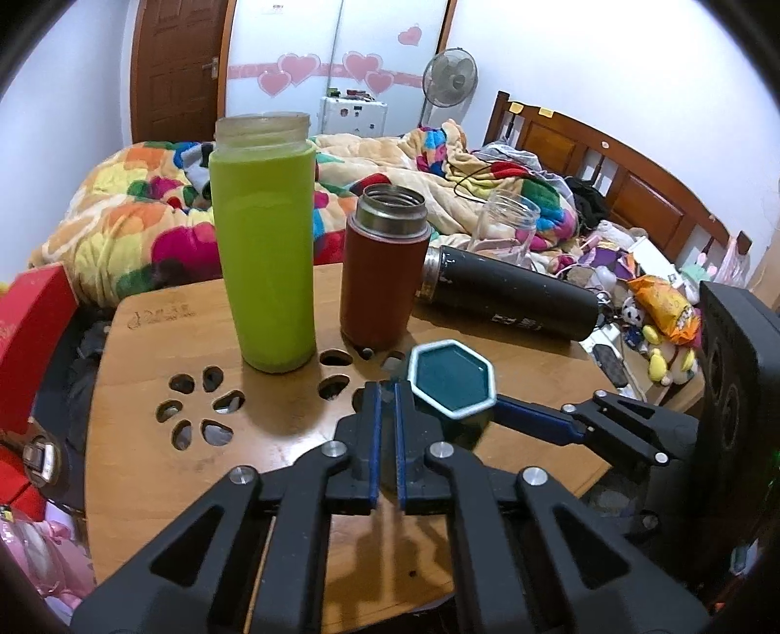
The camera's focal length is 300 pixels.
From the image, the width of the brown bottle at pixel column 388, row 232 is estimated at 5.5 centimetres.
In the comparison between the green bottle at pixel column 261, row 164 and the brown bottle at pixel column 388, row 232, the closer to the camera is the green bottle.
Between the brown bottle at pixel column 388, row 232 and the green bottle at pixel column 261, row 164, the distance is 8.9 centimetres.
